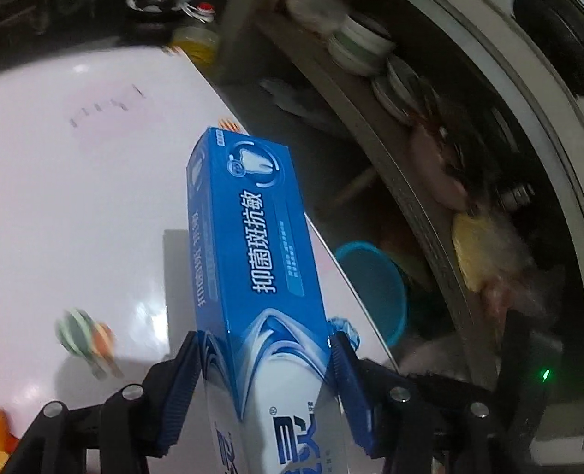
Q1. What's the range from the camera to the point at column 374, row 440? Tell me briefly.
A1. Its depth is about 2.3 inches.

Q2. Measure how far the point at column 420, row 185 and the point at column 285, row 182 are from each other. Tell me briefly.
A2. It comes to 22.9 inches.

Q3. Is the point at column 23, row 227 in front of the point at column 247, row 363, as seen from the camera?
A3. No

